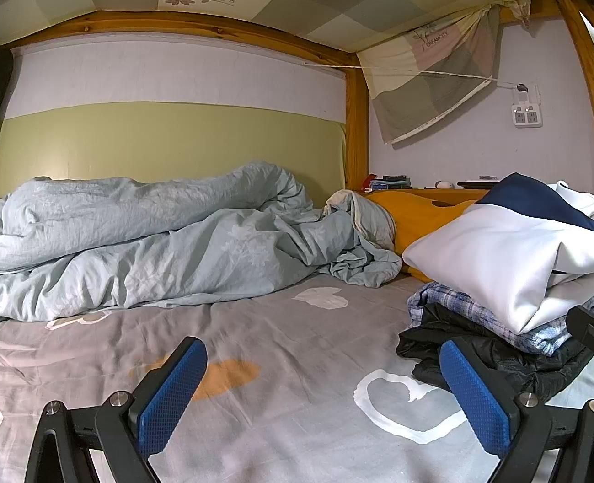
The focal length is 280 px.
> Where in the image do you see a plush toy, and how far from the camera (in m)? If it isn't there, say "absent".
absent
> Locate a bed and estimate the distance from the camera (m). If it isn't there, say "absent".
(278, 406), 0.230 m
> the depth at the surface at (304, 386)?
0.262 m
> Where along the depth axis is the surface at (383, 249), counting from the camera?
0.756 m
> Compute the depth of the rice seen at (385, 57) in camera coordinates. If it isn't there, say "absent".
absent
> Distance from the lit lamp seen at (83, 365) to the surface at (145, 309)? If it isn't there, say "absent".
absent
